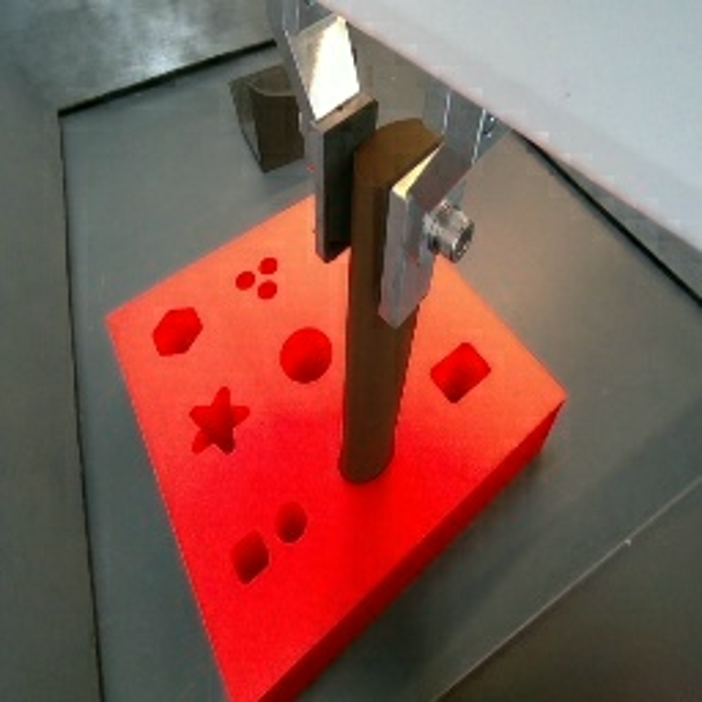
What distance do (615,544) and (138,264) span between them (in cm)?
43.0

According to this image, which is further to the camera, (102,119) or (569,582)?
(102,119)

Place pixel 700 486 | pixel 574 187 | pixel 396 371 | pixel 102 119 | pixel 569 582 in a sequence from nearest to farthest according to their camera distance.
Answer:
pixel 396 371, pixel 569 582, pixel 700 486, pixel 574 187, pixel 102 119

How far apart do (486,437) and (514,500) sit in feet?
0.186

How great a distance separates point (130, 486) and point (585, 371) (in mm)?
348

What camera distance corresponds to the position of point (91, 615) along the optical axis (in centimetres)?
25.8

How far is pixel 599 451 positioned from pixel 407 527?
164 mm

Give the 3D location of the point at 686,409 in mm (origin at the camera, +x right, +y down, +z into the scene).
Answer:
(254, 31, 314)

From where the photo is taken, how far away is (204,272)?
13.10 inches

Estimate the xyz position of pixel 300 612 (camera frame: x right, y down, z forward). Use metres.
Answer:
(-0.021, 0.097, 0.214)

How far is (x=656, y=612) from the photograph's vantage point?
0.584ft

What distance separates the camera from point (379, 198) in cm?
12.3

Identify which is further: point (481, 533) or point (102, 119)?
point (102, 119)

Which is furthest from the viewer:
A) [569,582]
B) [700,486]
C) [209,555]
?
[700,486]

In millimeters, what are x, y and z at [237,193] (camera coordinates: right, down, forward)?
(-114, -131, 464)

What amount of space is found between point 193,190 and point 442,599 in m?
0.395

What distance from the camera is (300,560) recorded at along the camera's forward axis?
0.741 ft

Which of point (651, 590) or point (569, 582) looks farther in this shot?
point (569, 582)

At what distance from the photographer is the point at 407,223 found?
0.370 ft

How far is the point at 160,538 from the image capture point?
285 mm

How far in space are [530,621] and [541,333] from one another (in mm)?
175

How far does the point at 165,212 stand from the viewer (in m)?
0.453

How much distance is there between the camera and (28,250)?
0.384 m
